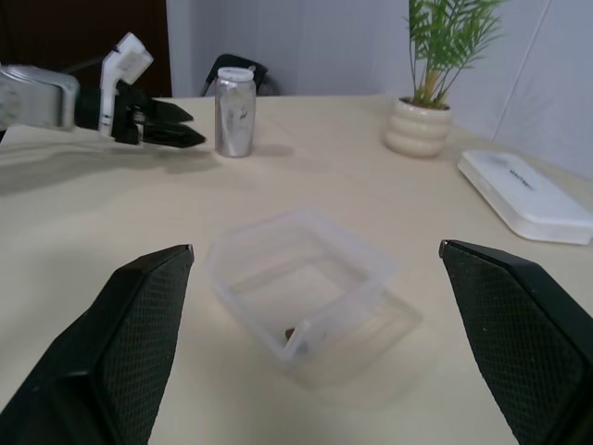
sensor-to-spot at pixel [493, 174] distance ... 46 cm.
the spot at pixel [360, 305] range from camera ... 27 cm.
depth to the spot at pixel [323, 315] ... 25 cm.
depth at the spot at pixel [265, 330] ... 24 cm.
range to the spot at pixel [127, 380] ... 6 cm.
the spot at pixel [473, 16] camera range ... 48 cm.
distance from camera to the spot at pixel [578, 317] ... 6 cm.
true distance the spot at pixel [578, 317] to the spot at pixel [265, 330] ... 19 cm.
